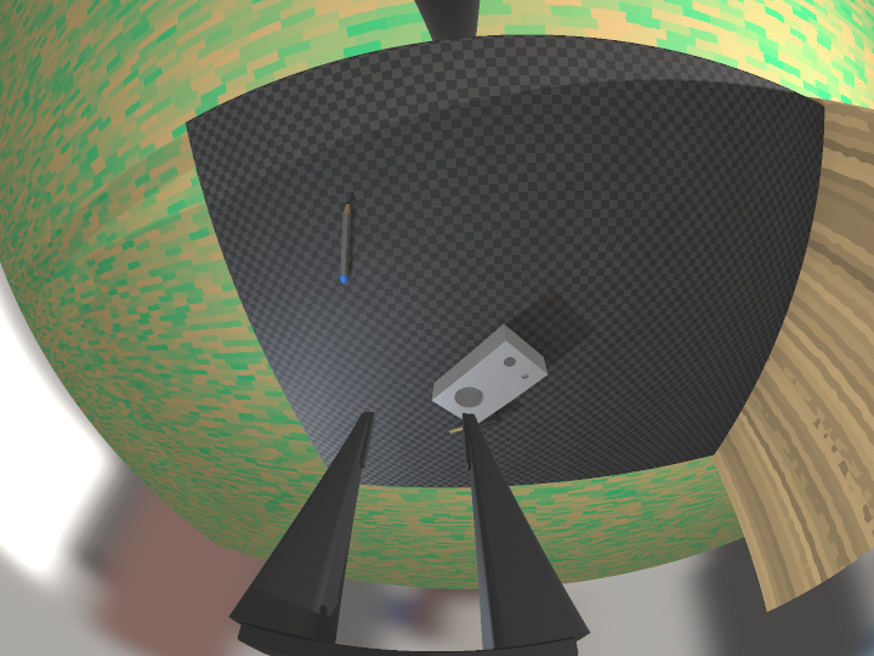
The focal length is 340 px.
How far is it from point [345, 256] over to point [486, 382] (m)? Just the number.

0.231

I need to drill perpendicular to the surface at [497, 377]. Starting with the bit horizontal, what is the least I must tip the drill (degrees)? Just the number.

90

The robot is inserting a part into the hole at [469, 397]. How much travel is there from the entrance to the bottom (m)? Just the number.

0.026

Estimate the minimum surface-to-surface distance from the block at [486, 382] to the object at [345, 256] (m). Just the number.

0.181

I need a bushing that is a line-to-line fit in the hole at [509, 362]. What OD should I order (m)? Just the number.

0.015

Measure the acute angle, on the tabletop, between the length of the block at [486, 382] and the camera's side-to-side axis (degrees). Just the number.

50

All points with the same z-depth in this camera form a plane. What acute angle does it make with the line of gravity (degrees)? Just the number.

56

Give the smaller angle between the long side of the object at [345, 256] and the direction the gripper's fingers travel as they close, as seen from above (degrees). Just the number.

81

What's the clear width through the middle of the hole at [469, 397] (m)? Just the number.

0.039

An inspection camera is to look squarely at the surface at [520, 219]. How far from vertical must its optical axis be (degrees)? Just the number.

0

